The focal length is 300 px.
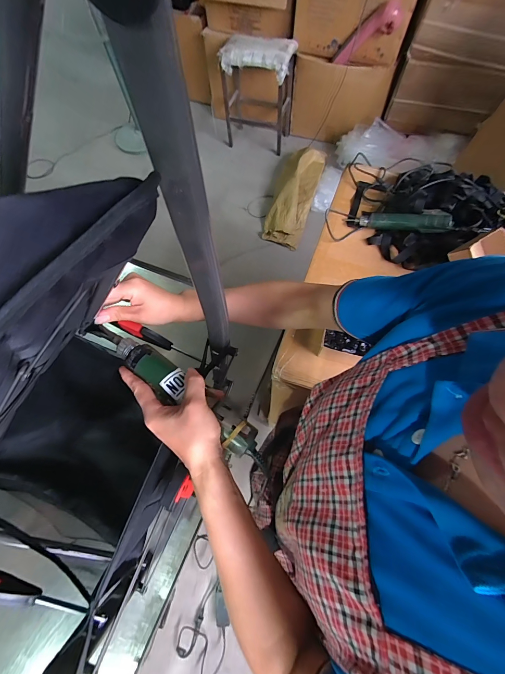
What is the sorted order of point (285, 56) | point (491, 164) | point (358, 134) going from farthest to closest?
point (358, 134) → point (285, 56) → point (491, 164)

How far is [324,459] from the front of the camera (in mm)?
276

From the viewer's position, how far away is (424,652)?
6.45 inches

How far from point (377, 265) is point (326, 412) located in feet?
1.869

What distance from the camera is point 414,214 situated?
73.9 cm

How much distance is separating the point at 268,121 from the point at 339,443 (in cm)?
249.6

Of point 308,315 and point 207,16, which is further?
point 207,16

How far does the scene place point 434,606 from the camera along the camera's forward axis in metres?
0.169

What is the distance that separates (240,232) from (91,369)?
1.480 metres

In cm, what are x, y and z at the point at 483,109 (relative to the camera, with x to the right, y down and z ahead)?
(140.2, -137.7, 182.2)

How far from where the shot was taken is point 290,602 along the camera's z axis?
0.305 m

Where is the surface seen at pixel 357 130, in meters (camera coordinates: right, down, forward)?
(0.718, -1.413, 2.058)

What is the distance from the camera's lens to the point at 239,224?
1901mm

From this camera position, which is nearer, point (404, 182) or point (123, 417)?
point (123, 417)

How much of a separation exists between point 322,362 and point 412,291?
0.359 m

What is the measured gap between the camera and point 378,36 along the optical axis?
5.827 ft

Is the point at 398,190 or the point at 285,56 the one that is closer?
the point at 398,190

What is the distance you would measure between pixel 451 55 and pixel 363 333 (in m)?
2.229

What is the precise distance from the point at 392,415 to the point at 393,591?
0.369ft

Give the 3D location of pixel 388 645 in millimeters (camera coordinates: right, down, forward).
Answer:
(80, 182, 177)

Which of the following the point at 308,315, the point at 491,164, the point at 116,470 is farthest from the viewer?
the point at 491,164

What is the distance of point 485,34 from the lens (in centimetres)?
153.8

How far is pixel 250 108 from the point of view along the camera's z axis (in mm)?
2102
